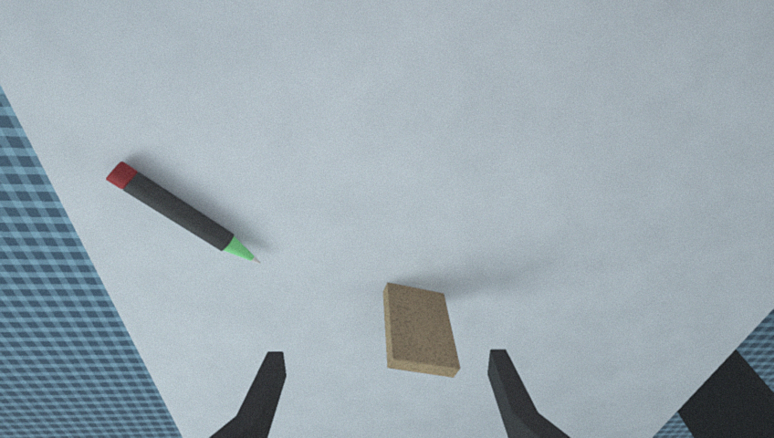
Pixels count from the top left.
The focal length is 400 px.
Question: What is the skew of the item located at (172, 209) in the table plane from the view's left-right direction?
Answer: 48°

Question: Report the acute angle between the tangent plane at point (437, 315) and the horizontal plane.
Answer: 90°

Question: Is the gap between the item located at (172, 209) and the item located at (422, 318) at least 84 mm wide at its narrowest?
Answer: yes

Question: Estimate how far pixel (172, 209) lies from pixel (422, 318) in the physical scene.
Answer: 245 mm

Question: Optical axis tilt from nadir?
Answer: 37°

